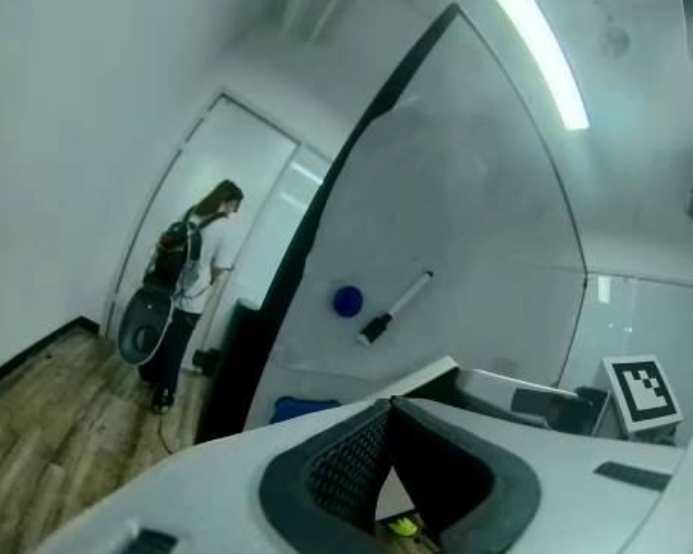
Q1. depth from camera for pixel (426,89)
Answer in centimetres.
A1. About 23.7 cm

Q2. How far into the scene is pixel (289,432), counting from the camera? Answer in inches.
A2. About 3.1 in

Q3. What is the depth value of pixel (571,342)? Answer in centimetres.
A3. About 74.3 cm

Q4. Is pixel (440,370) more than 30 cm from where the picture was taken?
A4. No

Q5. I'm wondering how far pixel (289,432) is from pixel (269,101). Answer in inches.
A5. About 108.1 in

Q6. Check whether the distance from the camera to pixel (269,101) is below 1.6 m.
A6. No

